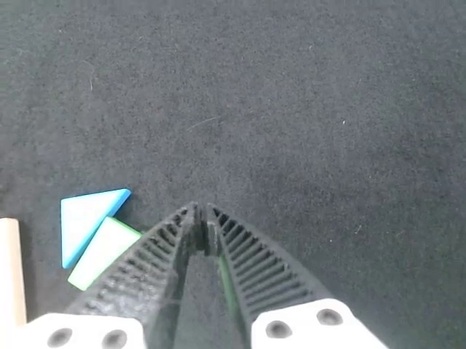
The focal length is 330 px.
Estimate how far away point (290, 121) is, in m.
0.176
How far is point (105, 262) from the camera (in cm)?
16.2
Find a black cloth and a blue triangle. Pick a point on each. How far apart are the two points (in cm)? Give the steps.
Black cloth: pixel (308, 116), depth ≈ 17.5 cm
Blue triangle: pixel (83, 212), depth ≈ 16.7 cm
Gap across the image ≈ 12.6 cm
Depth gap = 17.5 - 16.7 = 0.8 cm
Distance = √(gap across the image² + depth gap²) = √(12.6² + 0.8²) = 12.6 cm
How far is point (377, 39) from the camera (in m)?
0.181
